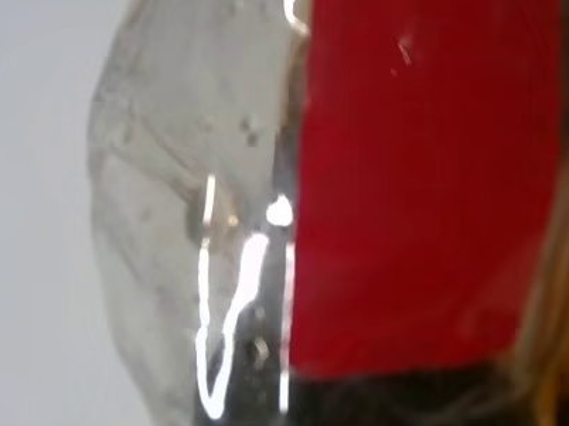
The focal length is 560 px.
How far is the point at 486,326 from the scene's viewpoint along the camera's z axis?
7.8 cm

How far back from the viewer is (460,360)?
6.5cm

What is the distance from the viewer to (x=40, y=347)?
299 millimetres

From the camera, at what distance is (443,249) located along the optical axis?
4.65 inches

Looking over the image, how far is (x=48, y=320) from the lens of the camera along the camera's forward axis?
0.983 feet

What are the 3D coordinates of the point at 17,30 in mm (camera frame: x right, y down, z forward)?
(-141, -97, 306)

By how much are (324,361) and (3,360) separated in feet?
0.909

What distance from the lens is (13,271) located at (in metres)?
0.302

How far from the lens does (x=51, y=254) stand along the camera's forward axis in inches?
11.89

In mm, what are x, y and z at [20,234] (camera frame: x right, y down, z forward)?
(-138, 11, 303)

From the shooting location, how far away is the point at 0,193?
11.97 inches

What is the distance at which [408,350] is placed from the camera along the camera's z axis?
71 millimetres

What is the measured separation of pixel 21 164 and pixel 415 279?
0.852 feet

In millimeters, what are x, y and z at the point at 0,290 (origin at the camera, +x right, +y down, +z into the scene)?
(-147, 41, 301)

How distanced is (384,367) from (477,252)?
7.0 cm
